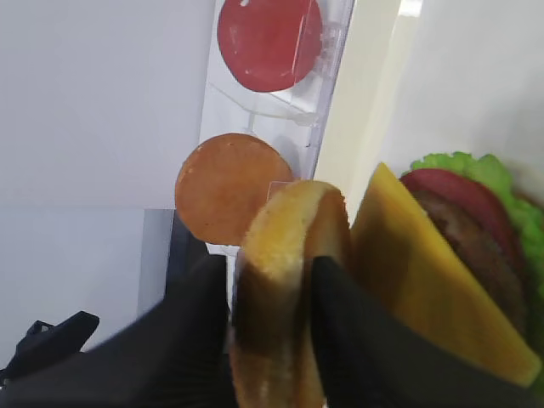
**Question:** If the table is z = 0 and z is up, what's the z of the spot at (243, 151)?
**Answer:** Its height is 0.05 m.

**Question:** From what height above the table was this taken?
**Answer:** The camera is at 0.15 m.

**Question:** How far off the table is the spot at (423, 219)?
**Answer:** Its height is 0.05 m.

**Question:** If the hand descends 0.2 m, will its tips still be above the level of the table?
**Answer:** no

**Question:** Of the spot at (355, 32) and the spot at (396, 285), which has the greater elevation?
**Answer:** The spot at (396, 285) is higher.

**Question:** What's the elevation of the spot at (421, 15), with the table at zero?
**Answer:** It's 0.00 m up.

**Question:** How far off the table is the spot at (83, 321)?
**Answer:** Its height is 0.15 m.

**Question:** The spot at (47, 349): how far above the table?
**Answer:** It's 0.18 m up.

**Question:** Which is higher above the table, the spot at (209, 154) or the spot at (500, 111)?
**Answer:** The spot at (209, 154) is higher.

